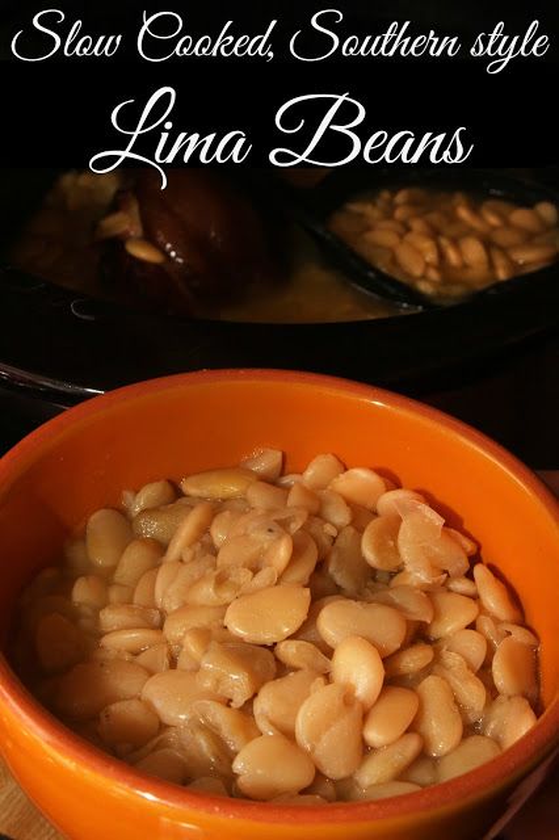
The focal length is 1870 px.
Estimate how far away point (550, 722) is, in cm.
42.6
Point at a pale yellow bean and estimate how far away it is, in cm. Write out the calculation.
Position in the image: (331, 730)
Edge pixels: (324, 685), (339, 777)
Apparent size = √((339 - 324)² + (777 - 685)²) = 93 px
Real size ≈ 2.2 cm
Distance from the camera = focal length × real size / apparent size = 1870 × 2.2 / 93 = 44.2 cm
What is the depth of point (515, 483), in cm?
49.0
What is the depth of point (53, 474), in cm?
49.6
